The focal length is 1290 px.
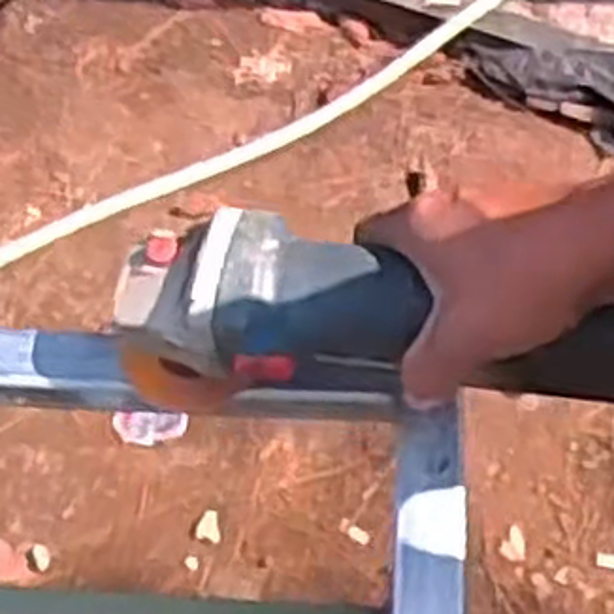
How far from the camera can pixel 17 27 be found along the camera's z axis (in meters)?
1.545

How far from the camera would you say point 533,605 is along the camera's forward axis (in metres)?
1.219

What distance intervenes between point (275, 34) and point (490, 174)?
31.6cm

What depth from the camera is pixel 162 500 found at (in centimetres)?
127.0

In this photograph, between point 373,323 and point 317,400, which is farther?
point 317,400

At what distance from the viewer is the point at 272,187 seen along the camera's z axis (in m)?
1.460

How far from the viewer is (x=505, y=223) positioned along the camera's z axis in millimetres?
532

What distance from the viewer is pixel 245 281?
0.585 meters

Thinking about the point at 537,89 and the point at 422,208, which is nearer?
the point at 422,208

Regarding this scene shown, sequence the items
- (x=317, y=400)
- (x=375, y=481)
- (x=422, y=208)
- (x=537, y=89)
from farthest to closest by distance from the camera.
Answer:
(x=537, y=89), (x=375, y=481), (x=317, y=400), (x=422, y=208)

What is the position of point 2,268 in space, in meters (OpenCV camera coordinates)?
(-0.331, -0.042, 1.390)

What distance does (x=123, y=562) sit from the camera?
125.4cm

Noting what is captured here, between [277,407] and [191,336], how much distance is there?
10.7 centimetres

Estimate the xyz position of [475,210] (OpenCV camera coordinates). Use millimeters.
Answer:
(71, -41, 546)

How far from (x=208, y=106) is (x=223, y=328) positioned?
965 millimetres

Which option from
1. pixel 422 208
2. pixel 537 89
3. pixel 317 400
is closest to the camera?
pixel 422 208

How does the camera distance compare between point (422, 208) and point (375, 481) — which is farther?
point (375, 481)

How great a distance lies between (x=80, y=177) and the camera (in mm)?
1461

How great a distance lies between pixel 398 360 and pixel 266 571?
0.700m

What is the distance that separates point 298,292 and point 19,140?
0.979m

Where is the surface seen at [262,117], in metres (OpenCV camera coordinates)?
(-0.052, -0.222, 1.505)

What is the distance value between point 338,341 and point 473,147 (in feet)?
3.071

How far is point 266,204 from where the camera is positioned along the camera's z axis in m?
1.451
